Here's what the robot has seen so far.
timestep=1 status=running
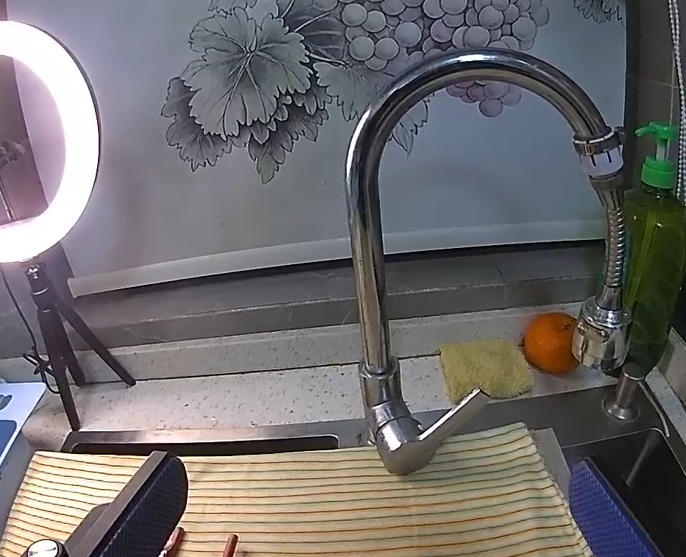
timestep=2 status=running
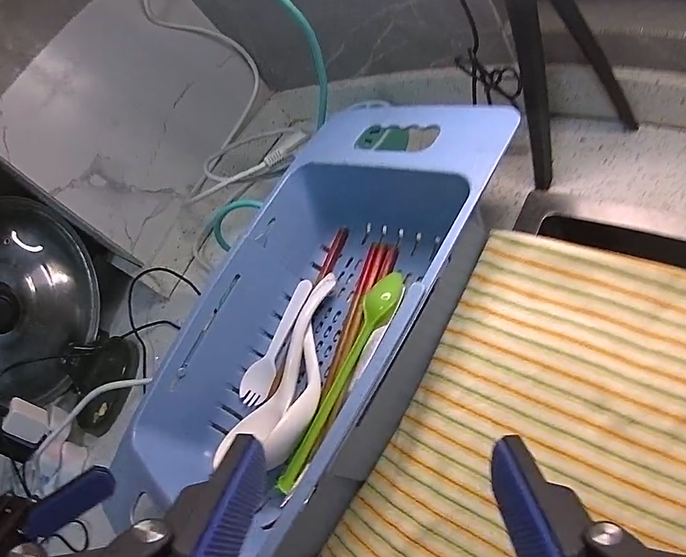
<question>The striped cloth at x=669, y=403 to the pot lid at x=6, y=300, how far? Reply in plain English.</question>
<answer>26.3 inches or so.</answer>
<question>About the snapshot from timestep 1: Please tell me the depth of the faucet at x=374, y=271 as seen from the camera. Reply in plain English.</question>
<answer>Roughly 12.7 inches from the viewpoint.</answer>
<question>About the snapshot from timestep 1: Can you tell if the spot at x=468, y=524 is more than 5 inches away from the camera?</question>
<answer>Yes</answer>
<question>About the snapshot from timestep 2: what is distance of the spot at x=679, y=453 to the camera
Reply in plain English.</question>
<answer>Approximately 6.1 inches.</answer>
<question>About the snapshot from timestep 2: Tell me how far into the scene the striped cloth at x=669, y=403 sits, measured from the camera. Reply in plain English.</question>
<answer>That's 6.6 inches.</answer>
